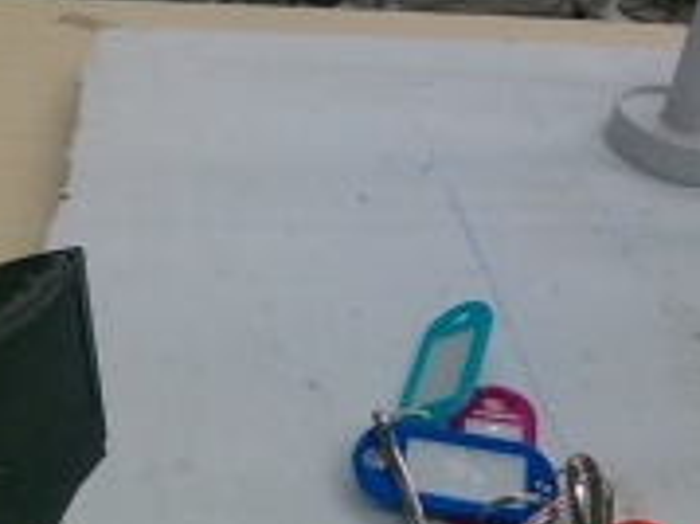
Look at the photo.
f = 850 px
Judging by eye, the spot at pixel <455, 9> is 211.3 centimeters from the camera.
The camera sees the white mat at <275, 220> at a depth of 28.2 centimeters.
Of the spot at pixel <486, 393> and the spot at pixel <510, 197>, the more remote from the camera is the spot at pixel <510, 197>.
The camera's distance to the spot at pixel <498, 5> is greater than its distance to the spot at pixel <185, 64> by 180.7 centimeters.
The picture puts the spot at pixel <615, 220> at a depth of 30.0 centimeters.
